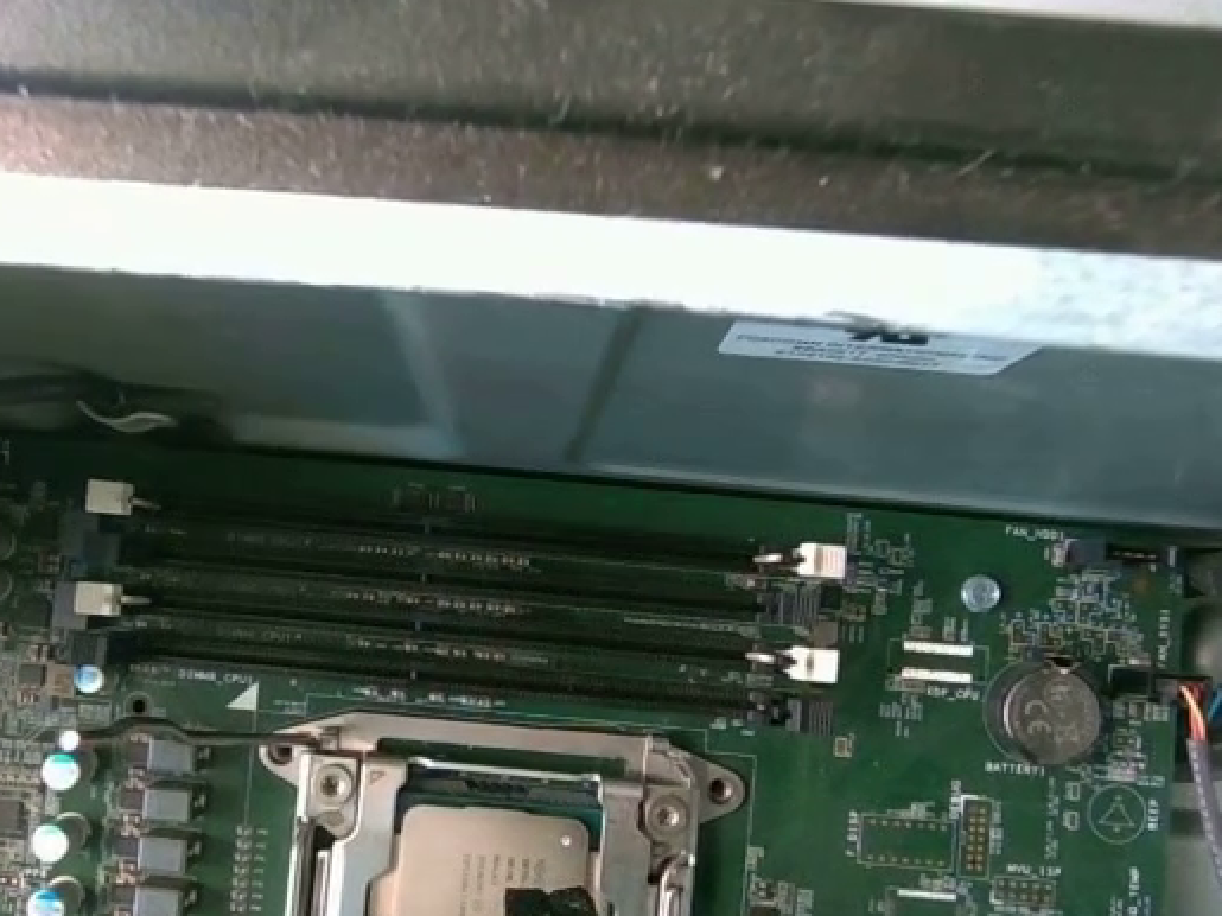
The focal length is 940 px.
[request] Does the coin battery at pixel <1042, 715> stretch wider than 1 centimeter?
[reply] yep
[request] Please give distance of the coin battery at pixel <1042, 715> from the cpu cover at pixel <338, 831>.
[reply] It's about 14.8 centimeters.
